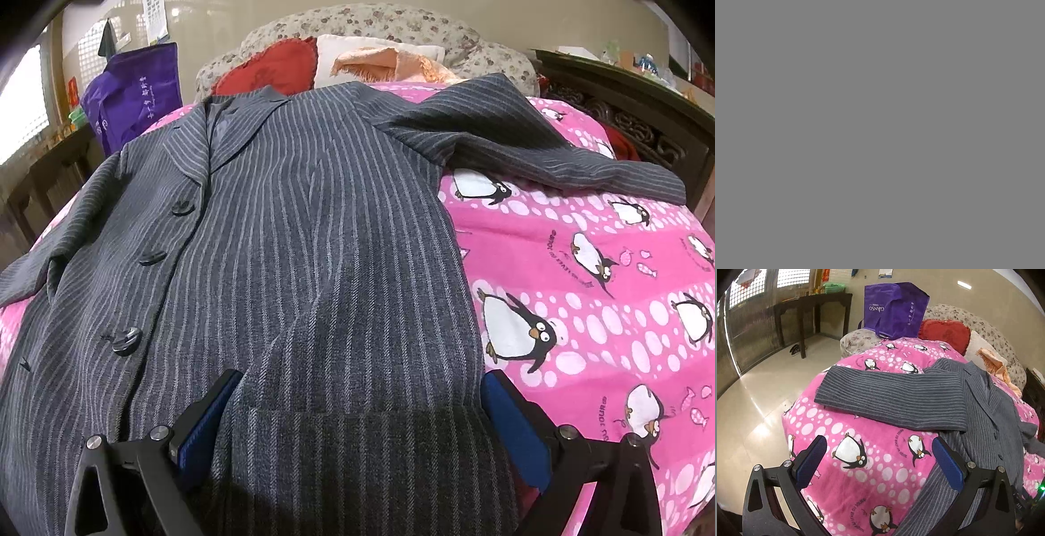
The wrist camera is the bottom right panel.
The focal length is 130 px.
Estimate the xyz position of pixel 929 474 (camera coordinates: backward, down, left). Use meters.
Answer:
(-0.177, 0.120, -0.084)

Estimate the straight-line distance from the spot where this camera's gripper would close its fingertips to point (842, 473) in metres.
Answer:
0.086

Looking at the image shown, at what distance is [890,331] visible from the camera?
1.898 feet

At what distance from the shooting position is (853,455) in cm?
17.4

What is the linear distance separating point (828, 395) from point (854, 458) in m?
0.116

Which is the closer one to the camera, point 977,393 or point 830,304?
point 977,393

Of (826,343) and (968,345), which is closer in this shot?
(968,345)

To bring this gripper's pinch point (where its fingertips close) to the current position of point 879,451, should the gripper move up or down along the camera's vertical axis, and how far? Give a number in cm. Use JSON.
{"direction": "down", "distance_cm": 4.2}

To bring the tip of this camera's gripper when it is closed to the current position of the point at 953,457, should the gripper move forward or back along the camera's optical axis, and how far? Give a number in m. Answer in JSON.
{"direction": "back", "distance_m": 0.056}

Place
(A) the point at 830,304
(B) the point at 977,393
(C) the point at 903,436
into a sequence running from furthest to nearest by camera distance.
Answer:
(A) the point at 830,304 > (B) the point at 977,393 > (C) the point at 903,436

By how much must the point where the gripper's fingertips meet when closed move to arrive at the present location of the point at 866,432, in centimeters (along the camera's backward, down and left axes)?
(-7.7, 1.3, 2.1)

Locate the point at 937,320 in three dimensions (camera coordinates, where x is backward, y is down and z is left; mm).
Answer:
(-768, -664, -462)

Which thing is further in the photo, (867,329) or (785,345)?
(785,345)

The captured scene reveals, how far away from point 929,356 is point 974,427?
276 millimetres

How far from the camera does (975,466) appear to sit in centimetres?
5.9

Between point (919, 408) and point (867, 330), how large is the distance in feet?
2.114

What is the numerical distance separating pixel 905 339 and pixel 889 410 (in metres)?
0.417

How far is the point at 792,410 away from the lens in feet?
0.685

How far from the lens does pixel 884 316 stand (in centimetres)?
54.5

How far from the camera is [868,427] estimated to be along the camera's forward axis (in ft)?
0.696

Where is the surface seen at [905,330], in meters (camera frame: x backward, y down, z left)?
(-0.594, -0.396, -0.138)

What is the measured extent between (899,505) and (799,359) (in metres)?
1.757

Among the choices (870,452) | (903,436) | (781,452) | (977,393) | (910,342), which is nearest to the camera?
(870,452)

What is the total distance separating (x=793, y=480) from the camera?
5.1cm

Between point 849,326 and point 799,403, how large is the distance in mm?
1838

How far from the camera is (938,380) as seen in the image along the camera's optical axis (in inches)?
11.35

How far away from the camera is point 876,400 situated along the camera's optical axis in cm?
24.5
